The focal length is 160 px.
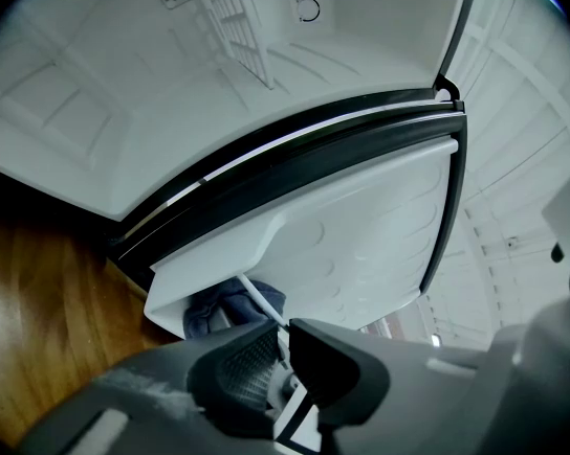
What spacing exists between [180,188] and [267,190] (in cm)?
9.1

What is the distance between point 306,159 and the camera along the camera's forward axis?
0.115 meters

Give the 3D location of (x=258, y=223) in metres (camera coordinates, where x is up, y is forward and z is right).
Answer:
(0.003, 0.123, -0.021)

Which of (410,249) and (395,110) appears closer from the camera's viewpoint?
(395,110)

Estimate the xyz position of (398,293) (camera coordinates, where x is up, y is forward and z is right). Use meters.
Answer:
(-0.139, 0.286, 0.249)

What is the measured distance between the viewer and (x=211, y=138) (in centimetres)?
12.4

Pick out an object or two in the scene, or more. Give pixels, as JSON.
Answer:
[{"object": "thin white rod", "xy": [259, 297]}]

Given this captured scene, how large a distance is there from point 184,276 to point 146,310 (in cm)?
5.3

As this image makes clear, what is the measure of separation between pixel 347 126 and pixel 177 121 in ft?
0.513

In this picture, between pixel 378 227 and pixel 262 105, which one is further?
pixel 378 227

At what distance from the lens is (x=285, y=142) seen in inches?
4.49

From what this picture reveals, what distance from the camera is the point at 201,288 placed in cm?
9.6

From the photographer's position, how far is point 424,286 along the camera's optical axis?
284 millimetres

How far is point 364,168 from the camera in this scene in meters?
0.124

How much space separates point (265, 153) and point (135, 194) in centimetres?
14.2

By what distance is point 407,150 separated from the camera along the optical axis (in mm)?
122

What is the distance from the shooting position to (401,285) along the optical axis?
0.271 m

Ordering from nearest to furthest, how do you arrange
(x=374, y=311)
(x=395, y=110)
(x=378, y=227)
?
1. (x=395, y=110)
2. (x=378, y=227)
3. (x=374, y=311)
